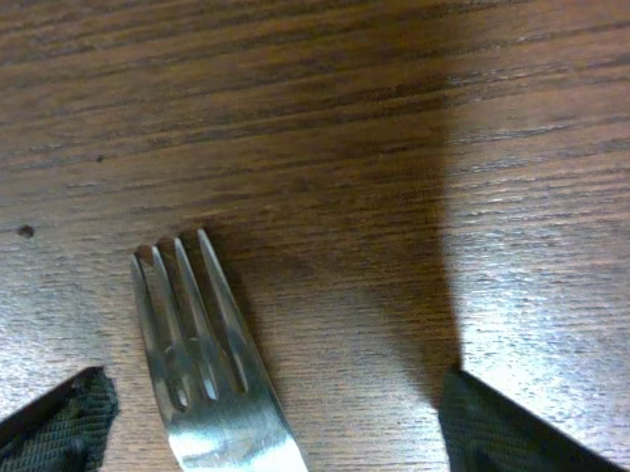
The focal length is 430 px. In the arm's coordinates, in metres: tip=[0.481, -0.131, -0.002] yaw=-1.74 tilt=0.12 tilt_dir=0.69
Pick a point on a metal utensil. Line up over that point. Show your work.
Metal utensil: pixel (230, 434)
Going straight down, the gripper lands at: (270, 390)
Error right in the picture ≈ -0.008 m
Error up in the picture ≈ -0.008 m
Picture right, in the arm's axes = (cos(yaw), sin(yaw)) = (cos(-1.74), sin(-1.74)) = (-0.168, -0.986)
Picture up, in the arm's axes = (-sin(yaw), cos(yaw)) = (0.986, -0.168)
Move = error right * picture right + error up * picture up = -0.008 * (-0.168, -0.986) + (-0.008) * (0.986, -0.168) = (-0.007, 0.009) m
New position = tip + move = (0.481, -0.131) + (-0.007, 0.009) = (0.474, -0.122) m
Length of the move = sqrt((-0.007)^2 + 0.009^2) = 0.011 m
Lined up already (within 0.02 m)? 0.011 < 0.02, so yes
